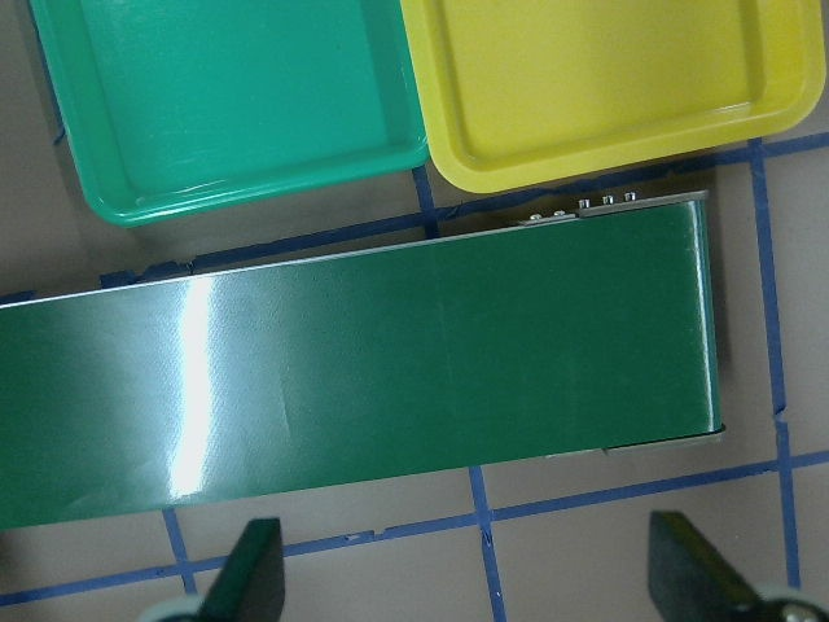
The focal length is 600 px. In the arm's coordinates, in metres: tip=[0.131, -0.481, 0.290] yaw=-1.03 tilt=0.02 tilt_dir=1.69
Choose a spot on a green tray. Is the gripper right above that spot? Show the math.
Green tray: at (202, 104)
Where the gripper would land: (443, 364)
Offset right in the picture ≈ -0.166 m
Offset up in the picture ≈ 0.179 m
Picture right, in the arm's axes = (cos(yaw), sin(yaw)) = (cos(-1.03), sin(-1.03)) = (0.515, -0.857)
Picture up, in the arm's axes = (-sin(yaw), cos(yaw)) = (0.857, 0.515)
Move = offset right × picture right + offset up × picture up = -0.166 × (0.515, -0.857) + 0.179 × (0.857, 0.515) = (0.068, 0.234) m
New position = tip + move = (0.131, -0.481) + (0.068, 0.234) = (0.199, -0.247) m
Distance to move = √(0.068² + 0.234²) = 0.244 m
Lined up (within 0.02 m)? 0.244 ≥ 0.02, so no
